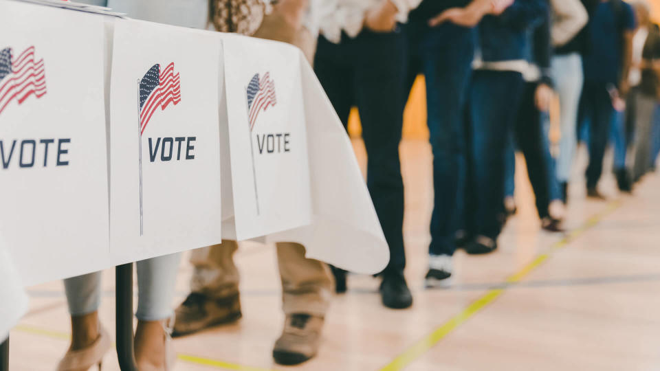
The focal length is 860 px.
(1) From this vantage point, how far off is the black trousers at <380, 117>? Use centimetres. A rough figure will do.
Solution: The camera is 318 centimetres from the black trousers at <380, 117>.
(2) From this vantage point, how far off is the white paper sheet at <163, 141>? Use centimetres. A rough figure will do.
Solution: The camera is 196 centimetres from the white paper sheet at <163, 141>.
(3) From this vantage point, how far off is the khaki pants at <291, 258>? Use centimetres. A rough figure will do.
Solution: The camera is 283 centimetres from the khaki pants at <291, 258>.
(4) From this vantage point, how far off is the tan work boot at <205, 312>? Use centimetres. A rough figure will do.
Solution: The camera is 298 centimetres from the tan work boot at <205, 312>.
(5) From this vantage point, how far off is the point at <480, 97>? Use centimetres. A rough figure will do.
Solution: The camera is 413 centimetres from the point at <480, 97>.
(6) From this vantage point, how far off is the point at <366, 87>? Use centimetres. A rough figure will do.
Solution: The camera is 316 centimetres from the point at <366, 87>.
